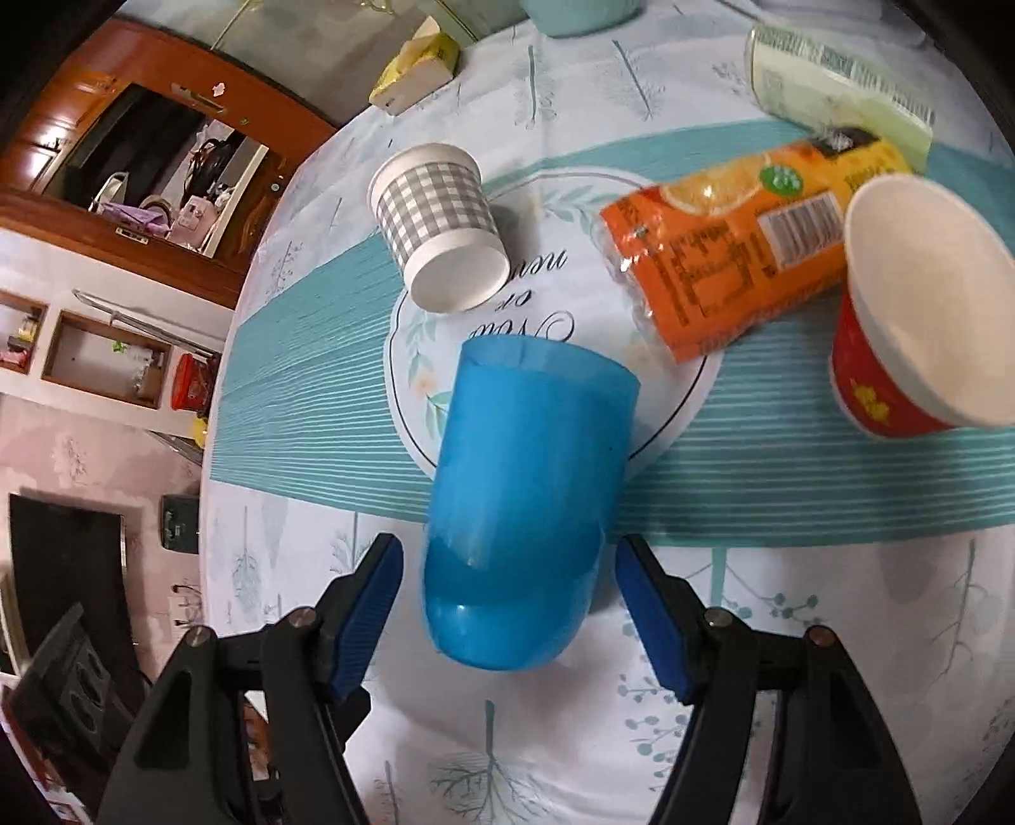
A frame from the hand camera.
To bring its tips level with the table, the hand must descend 3.8 cm.
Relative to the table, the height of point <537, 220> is 0.0 cm.
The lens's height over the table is 15.4 cm.
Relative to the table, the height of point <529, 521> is 6.0 cm.
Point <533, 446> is 6.3 cm above the table.
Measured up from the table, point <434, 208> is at 5.4 cm.
